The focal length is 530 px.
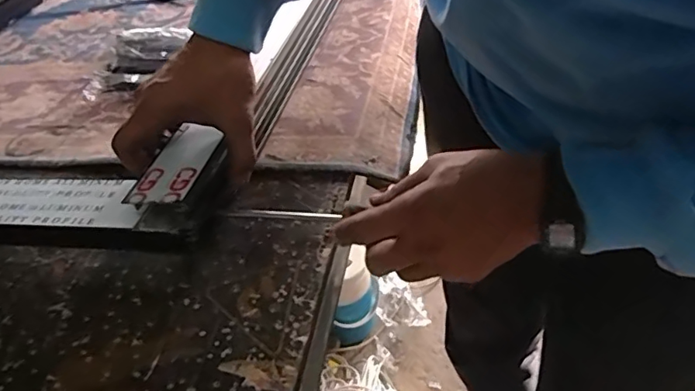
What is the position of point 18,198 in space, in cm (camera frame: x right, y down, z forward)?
(-30.5, 0.3, 49.2)

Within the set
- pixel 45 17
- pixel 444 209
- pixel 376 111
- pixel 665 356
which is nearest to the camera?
pixel 444 209

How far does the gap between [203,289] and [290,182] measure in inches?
5.66

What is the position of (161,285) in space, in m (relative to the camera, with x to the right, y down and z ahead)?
(-0.158, 0.076, 0.452)

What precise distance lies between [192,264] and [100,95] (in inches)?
14.30

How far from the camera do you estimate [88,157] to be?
0.605 m

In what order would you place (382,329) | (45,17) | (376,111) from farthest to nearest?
(382,329), (45,17), (376,111)

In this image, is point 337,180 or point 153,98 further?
point 337,180

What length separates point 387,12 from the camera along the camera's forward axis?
803 mm

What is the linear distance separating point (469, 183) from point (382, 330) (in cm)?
95.9

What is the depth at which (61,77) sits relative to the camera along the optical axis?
30.59 inches

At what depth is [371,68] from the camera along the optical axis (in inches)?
26.66

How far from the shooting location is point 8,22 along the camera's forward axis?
962mm

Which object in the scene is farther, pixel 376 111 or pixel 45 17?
pixel 45 17

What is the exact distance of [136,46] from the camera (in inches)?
29.14

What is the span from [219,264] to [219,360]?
0.313 ft

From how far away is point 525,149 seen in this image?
0.429 m

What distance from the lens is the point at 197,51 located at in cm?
43.8

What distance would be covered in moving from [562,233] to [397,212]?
10.8 centimetres

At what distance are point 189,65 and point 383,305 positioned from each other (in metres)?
0.966

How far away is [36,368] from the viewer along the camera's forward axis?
405 mm

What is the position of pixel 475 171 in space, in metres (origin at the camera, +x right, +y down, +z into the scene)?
(0.087, -0.016, 0.363)

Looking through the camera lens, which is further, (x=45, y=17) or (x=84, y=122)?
(x=45, y=17)
